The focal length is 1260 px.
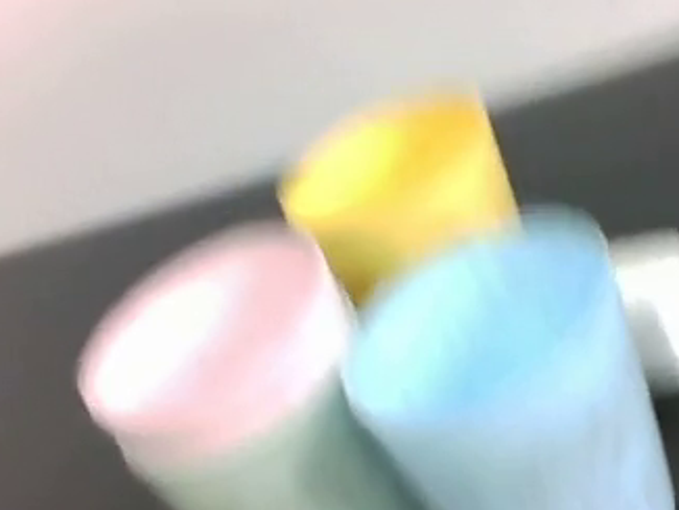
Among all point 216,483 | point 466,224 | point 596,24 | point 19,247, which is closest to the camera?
point 216,483

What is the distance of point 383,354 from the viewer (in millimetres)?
339

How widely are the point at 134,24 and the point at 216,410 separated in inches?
15.89

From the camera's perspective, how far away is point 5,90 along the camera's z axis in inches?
28.80

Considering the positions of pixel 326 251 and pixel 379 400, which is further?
pixel 326 251

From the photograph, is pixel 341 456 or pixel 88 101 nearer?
pixel 341 456

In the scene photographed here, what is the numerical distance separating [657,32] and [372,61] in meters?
0.145

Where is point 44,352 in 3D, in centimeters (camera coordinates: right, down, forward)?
(-14.2, 4.8, 62.3)

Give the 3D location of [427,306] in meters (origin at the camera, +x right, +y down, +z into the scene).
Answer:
(0.024, 0.014, 0.352)

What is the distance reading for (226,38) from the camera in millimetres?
674

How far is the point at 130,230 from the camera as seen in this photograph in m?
0.704

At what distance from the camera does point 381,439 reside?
306mm

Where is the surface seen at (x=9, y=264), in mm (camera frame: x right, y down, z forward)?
(-187, 6, 741)

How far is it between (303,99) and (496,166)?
0.913 ft

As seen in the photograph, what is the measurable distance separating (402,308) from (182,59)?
1.225 ft

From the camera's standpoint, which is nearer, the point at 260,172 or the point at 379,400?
the point at 379,400

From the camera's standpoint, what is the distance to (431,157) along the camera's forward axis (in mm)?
467

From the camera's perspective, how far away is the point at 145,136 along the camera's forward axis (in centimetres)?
72.3

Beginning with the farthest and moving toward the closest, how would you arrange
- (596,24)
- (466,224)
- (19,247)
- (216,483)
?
1. (19,247)
2. (596,24)
3. (466,224)
4. (216,483)

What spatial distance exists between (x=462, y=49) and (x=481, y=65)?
0.042 feet

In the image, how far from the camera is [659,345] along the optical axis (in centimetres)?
37.3

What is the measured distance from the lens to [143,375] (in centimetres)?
36.8

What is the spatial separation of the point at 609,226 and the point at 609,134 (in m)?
0.073
